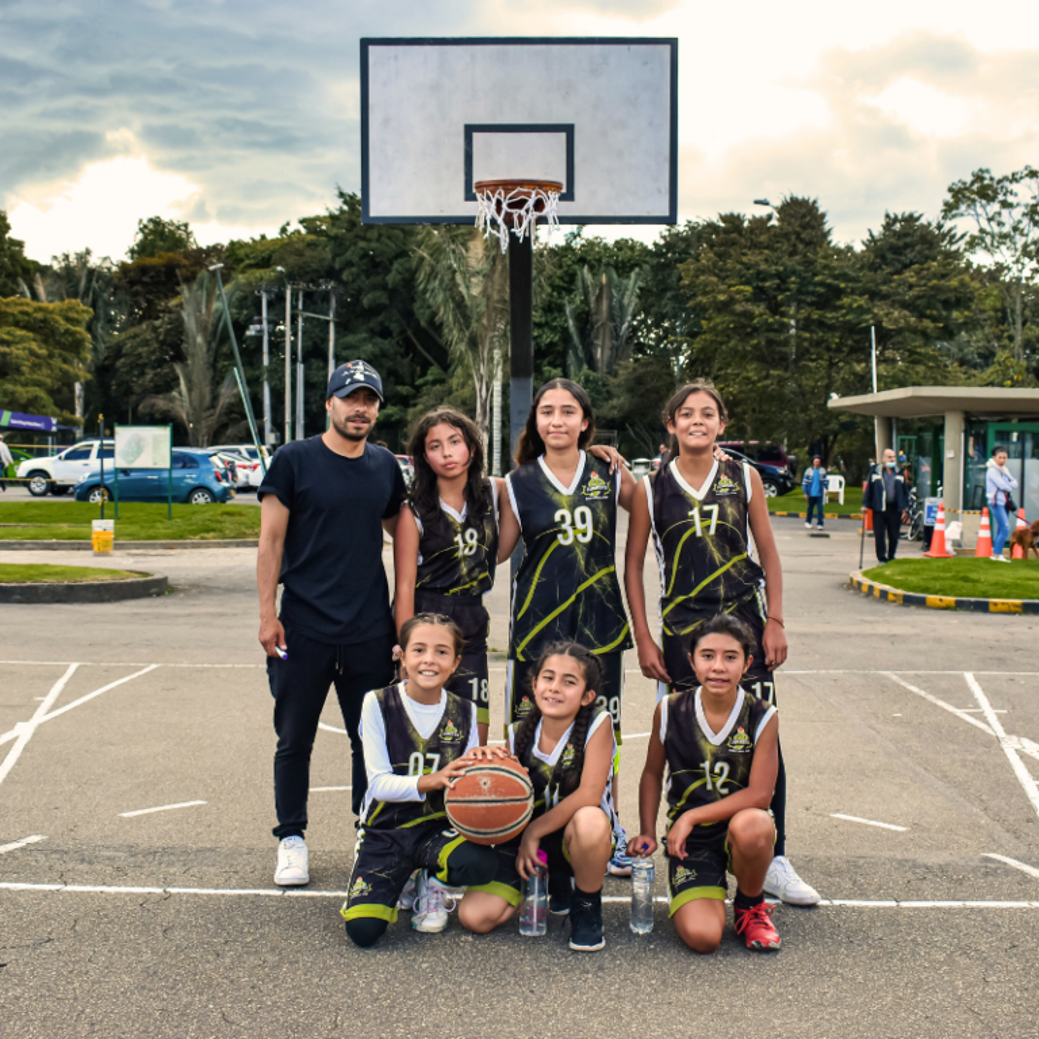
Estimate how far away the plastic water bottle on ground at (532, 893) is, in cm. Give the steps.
Endpoints: (538, 849), (531, 936)
Physical span ≈ 30.4 cm
Span in pixels = √((538 − 531)² + (936 − 849)²) = 87 px
Focal length ≈ 1150 px
Distance from the camera = focal length × physical span / span in pixels = 1150 × 30.4 / 87 = 401.8 cm
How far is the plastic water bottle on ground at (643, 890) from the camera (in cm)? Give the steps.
Endpoints: (642, 857), (641, 934)
Physical span ≈ 26.8 cm
Span in pixels = √((642 − 641)² + (934 − 857)²) = 77 px
Distance from the camera = focal length × physical span / span in pixels = 1150 × 26.8 / 77 = 400.3 cm
